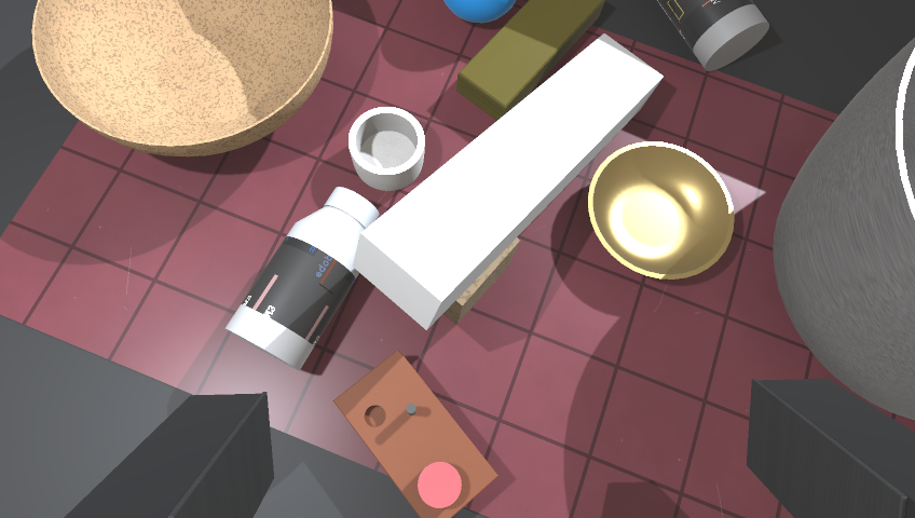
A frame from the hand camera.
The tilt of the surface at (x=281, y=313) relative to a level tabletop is 11°.
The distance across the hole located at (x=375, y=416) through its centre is 11 mm.
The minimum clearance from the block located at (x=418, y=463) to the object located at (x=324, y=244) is 25 mm.
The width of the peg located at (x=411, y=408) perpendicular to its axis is 5 mm.
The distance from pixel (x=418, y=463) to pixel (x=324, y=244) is 126 mm.
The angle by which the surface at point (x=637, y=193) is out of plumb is 90°.
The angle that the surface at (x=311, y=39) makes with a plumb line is 46°.
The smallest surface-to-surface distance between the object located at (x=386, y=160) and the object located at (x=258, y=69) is 30 mm.
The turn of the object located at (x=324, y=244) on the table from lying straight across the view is 62°.
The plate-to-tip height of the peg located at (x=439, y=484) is 10 mm.
